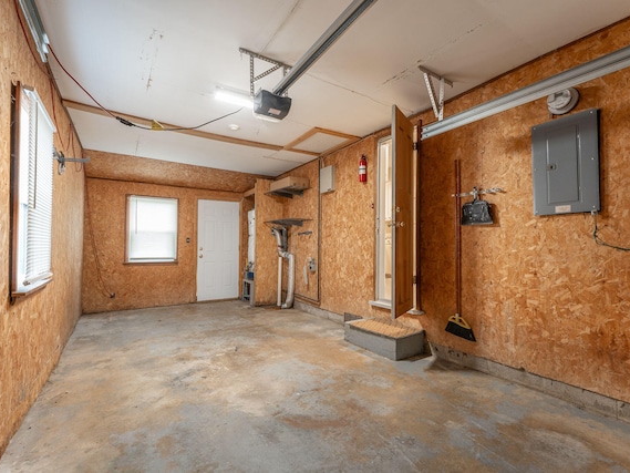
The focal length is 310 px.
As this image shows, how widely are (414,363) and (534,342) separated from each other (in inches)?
39.4

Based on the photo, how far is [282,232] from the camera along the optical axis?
231 inches

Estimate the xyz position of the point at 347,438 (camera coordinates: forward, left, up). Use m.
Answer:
(1.83, -0.19, -1.19)

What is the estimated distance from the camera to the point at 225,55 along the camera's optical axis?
235 centimetres

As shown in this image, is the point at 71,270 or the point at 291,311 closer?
the point at 71,270

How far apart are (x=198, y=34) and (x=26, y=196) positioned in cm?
154

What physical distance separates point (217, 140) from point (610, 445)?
14.9 ft

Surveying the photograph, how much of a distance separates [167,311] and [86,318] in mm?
1164

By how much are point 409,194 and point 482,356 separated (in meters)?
1.65

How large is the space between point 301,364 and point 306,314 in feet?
7.32

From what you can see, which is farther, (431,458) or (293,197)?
(293,197)

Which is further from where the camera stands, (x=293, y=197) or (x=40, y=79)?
(x=293, y=197)

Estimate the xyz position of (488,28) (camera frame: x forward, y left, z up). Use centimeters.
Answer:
(212, -117, 140)

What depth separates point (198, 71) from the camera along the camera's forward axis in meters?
2.55

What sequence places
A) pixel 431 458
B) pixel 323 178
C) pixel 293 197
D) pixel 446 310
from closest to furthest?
pixel 431 458 → pixel 446 310 → pixel 323 178 → pixel 293 197

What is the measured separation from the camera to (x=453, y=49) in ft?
7.70

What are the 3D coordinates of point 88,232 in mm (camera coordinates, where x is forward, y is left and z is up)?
(5189, 3943, 78)

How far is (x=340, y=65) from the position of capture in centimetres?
254

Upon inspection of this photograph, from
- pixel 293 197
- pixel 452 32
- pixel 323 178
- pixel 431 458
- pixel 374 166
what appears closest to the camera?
pixel 431 458

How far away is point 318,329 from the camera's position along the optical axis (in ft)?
13.8

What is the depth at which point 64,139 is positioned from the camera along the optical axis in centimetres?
313

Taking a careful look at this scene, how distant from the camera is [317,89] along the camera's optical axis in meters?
2.90

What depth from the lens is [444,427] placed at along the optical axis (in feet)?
6.44
